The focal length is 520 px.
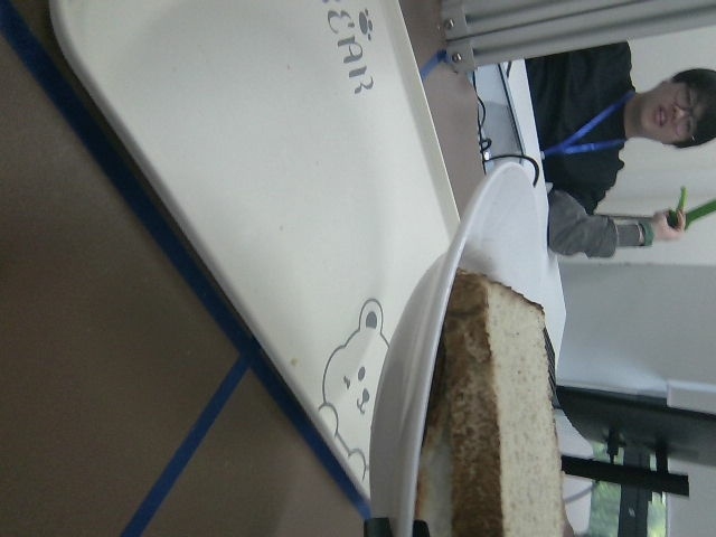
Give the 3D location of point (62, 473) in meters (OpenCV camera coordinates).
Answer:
(-0.110, 0.075, 0.193)

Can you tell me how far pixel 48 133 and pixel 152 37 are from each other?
66mm

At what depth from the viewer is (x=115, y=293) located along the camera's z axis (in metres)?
0.21

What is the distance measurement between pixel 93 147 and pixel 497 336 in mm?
167

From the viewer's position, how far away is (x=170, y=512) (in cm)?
23.6

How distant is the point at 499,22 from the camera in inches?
18.66

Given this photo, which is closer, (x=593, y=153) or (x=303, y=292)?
(x=303, y=292)

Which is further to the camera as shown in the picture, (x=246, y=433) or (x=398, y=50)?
(x=398, y=50)

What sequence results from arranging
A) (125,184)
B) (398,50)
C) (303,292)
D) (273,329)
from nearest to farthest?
(125,184) → (273,329) → (303,292) → (398,50)

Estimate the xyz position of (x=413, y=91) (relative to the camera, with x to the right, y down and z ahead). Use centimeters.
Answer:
(4.5, -14.9, 43.1)

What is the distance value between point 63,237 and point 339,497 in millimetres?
255

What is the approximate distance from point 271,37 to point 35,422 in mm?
219

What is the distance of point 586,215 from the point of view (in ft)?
4.62

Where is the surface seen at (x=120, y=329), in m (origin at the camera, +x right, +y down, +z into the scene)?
(-0.097, 0.024, 0.212)

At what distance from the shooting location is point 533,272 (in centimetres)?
27.9

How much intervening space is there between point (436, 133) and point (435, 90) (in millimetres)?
40

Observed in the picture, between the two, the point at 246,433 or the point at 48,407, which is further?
the point at 246,433

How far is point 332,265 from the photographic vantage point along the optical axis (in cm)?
34.0

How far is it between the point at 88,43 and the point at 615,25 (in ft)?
1.38

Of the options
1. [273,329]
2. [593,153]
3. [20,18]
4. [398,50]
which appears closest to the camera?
[20,18]

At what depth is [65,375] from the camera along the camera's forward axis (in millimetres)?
193

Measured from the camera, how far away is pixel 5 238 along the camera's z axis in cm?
17.4

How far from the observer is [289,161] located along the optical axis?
0.983 ft
